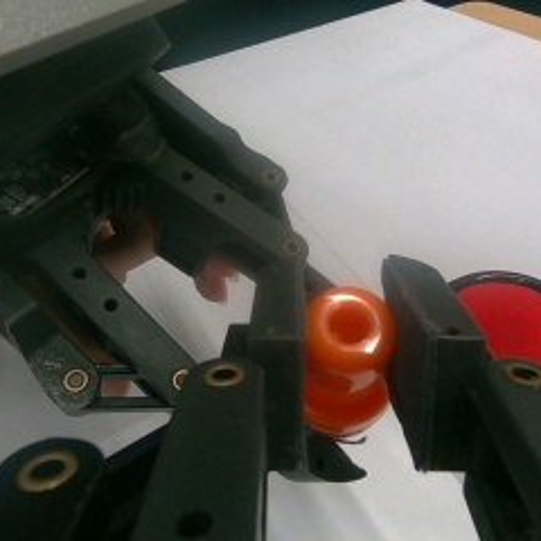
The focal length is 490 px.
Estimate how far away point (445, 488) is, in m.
0.17
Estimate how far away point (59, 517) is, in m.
0.05
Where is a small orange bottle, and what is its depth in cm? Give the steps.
Location: (350, 343)
Edge pixels: (347, 436), (351, 287)
Size in pixels = √((351 − 347)² + (436 − 287)²) = 149 px
Actual size ≈ 2.9 cm
Distance = focal length × actual size / size in pixels = 490 × 2.9 / 149 = 9.5 cm
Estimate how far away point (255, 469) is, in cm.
5.2
